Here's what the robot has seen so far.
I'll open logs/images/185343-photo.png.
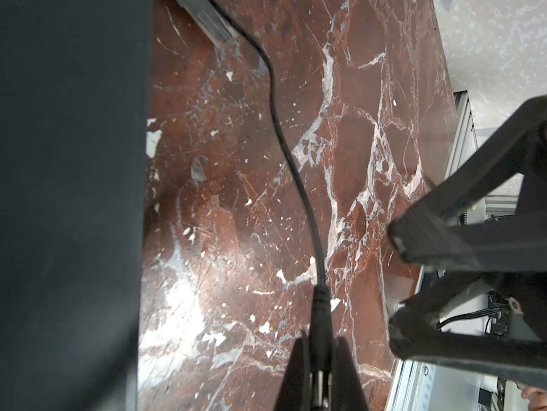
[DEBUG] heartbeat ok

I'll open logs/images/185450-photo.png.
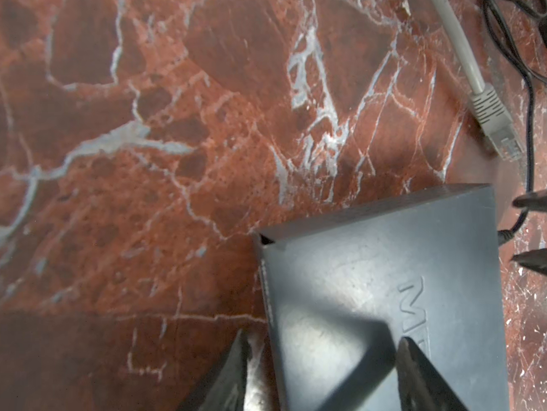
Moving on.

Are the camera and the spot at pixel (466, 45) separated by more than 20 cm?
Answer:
no
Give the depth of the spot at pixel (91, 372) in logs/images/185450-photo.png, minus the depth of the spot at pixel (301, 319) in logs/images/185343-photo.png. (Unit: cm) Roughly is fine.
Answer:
-10 cm
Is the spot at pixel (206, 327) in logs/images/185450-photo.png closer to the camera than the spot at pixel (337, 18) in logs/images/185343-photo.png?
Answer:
yes
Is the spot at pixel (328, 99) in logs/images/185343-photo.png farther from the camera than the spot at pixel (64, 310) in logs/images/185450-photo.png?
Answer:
yes
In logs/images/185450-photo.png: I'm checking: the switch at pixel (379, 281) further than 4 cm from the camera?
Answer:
yes
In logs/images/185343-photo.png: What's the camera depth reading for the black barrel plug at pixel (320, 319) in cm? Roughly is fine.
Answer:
about 9 cm
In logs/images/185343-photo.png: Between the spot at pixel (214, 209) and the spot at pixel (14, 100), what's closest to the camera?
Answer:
the spot at pixel (14, 100)
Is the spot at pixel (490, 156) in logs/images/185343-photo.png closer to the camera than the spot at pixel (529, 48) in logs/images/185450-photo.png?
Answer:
yes
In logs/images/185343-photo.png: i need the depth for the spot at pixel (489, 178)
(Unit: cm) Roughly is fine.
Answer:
about 8 cm
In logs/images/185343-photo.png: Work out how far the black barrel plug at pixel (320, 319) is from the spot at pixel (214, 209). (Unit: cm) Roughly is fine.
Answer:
about 7 cm
